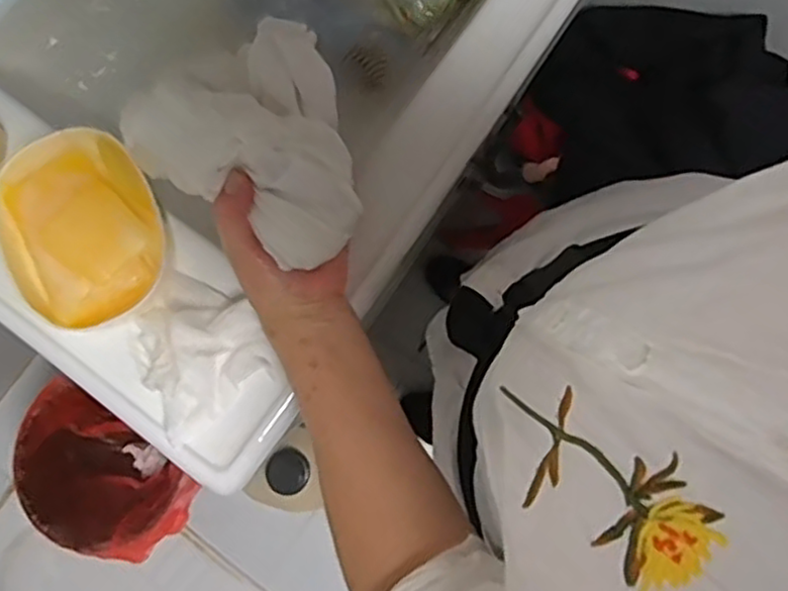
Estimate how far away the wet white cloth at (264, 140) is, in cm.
42.5
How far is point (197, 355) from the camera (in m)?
0.456
